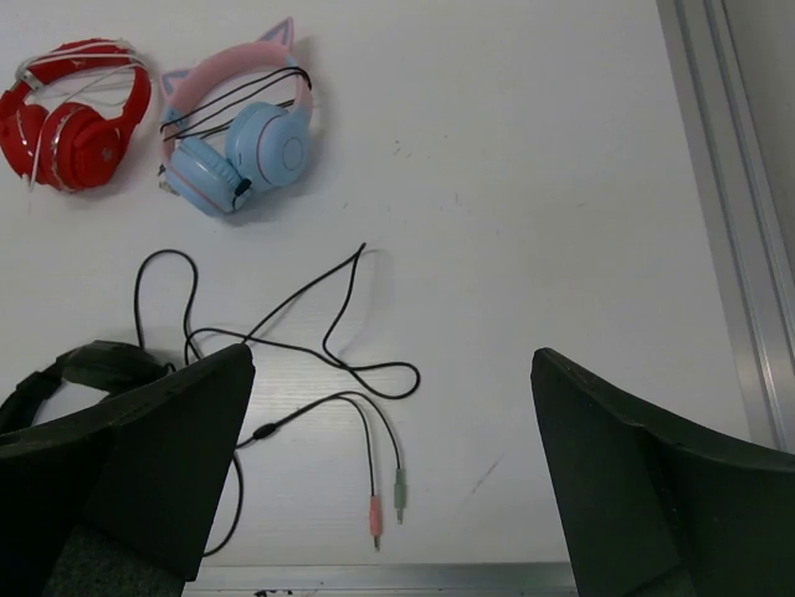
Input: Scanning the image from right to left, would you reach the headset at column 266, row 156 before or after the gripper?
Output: After.
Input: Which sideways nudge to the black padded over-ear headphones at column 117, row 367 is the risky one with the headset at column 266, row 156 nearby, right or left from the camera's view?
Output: Right.
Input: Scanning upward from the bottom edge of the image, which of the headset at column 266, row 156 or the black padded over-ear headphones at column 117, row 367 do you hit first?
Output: The black padded over-ear headphones.
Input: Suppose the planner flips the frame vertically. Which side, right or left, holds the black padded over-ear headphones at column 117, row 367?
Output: Left.
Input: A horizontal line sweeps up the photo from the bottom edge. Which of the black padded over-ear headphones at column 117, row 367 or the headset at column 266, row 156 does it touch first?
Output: The black padded over-ear headphones.
